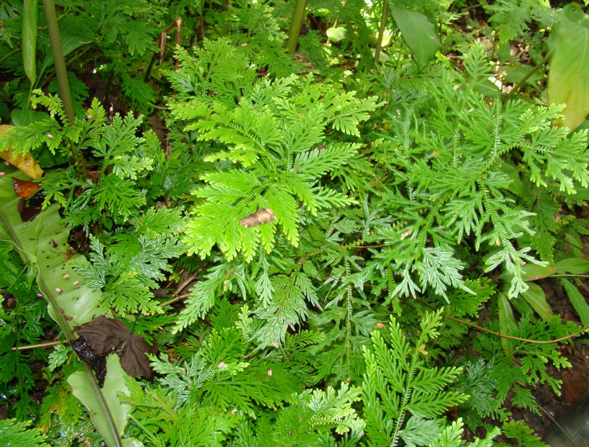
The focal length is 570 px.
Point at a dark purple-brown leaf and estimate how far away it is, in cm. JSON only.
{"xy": [119, 344], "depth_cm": 85.9}
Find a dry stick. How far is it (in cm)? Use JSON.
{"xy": [66, 341], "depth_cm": 89.3}
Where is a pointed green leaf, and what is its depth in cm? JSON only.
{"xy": [505, 321], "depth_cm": 114.8}
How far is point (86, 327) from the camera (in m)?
0.860
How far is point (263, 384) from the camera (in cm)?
81.7
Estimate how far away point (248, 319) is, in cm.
82.1
